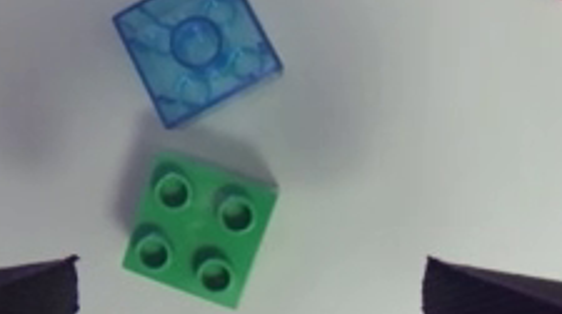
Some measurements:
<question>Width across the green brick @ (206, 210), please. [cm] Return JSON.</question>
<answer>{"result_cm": 3.1}</answer>
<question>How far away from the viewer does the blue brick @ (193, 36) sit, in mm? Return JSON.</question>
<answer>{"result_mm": 136}</answer>
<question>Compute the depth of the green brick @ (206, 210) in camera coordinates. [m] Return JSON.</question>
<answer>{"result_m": 0.138}</answer>
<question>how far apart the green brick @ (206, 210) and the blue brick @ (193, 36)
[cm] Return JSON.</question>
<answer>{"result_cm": 4.3}</answer>
